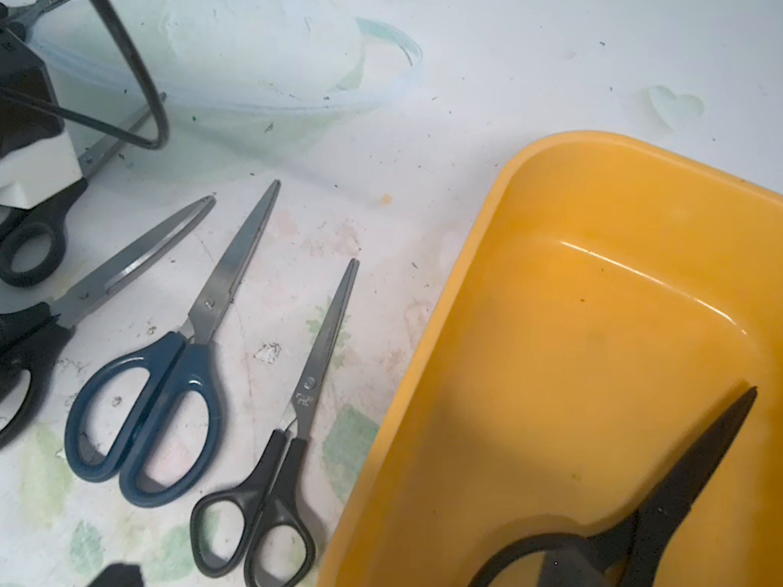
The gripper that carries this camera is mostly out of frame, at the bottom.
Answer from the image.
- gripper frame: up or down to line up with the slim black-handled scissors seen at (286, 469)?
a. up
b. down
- b.
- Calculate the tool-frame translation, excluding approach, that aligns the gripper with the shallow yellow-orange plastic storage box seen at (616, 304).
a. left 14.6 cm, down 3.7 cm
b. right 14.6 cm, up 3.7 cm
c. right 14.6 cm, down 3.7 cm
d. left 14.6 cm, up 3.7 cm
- c.
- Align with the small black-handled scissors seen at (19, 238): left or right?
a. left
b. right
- a.
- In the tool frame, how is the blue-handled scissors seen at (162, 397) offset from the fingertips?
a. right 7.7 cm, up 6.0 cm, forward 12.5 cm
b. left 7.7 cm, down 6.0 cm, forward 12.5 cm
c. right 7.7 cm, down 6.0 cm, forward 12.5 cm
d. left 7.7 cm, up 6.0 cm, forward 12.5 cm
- b.
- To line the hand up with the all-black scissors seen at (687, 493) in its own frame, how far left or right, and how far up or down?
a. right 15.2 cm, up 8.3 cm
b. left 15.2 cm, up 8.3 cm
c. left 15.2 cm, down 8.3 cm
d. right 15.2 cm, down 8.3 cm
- d.
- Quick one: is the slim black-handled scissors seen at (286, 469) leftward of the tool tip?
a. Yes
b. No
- a.
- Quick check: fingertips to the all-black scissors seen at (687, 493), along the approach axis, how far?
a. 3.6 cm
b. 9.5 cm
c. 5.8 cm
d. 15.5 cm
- b.
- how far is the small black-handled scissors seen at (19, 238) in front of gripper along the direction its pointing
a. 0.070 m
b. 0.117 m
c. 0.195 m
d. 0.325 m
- c.
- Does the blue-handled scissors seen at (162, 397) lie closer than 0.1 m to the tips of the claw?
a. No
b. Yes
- a.
